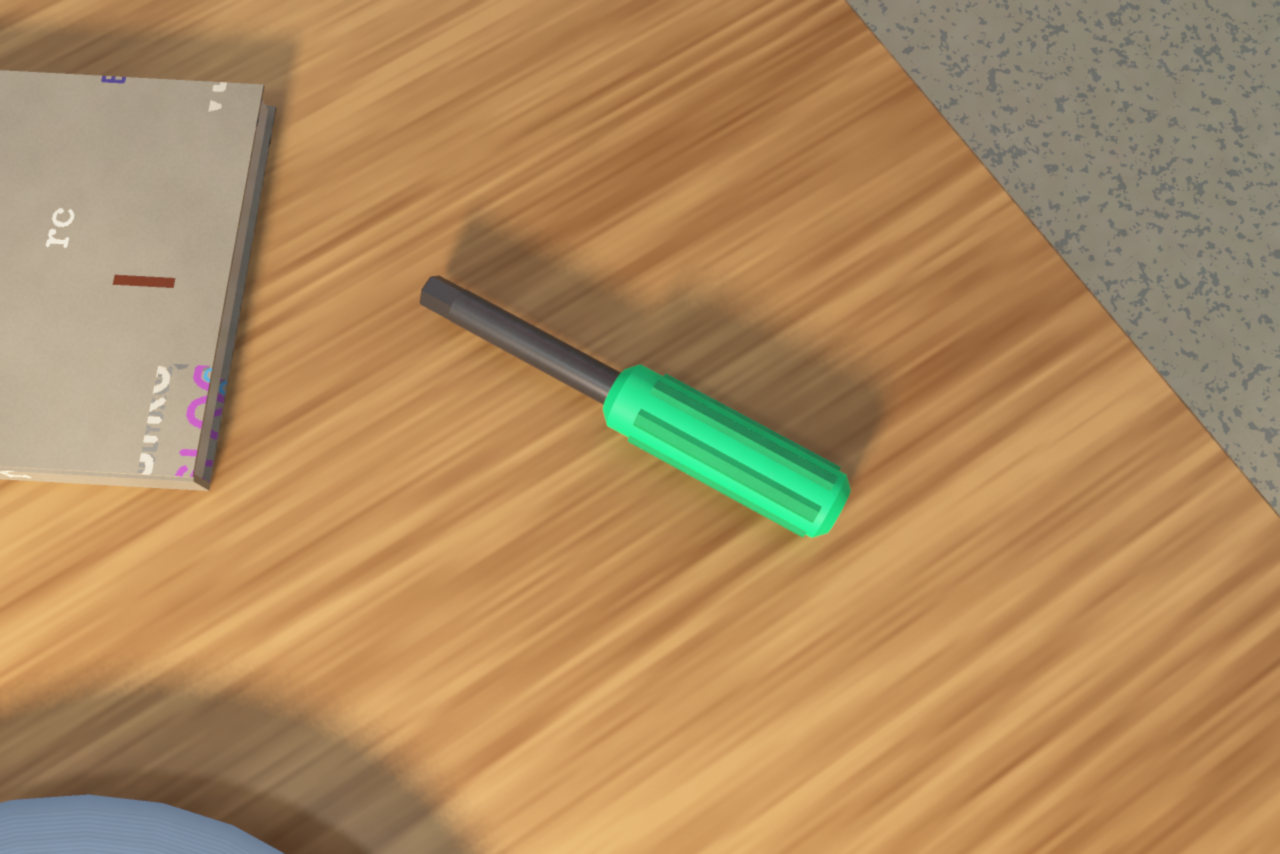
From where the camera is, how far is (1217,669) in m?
0.27

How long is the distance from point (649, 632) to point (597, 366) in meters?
0.07

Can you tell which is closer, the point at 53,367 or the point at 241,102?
the point at 53,367

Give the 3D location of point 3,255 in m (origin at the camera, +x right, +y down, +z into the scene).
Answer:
(-0.176, -0.048, 0.289)

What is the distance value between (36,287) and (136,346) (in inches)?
1.35

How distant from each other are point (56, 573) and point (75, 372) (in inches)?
2.11

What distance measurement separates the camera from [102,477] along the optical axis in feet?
0.90

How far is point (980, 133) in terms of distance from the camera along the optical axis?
1084mm

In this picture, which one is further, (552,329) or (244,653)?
(552,329)

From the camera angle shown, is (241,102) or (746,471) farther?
(241,102)

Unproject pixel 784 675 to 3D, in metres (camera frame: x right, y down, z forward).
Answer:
(0.038, 0.065, 0.271)

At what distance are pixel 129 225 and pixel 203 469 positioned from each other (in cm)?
7.3

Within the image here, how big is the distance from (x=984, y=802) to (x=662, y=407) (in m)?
0.13

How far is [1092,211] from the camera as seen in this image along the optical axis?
3.476 ft

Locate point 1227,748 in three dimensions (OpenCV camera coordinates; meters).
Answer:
(0.150, 0.082, 0.267)

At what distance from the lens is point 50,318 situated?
284 millimetres

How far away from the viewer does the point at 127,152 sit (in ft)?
0.98

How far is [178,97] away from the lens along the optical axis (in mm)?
304

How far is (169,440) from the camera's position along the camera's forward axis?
0.28 meters

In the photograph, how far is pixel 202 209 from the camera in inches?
11.56

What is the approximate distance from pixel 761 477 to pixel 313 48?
0.19 meters
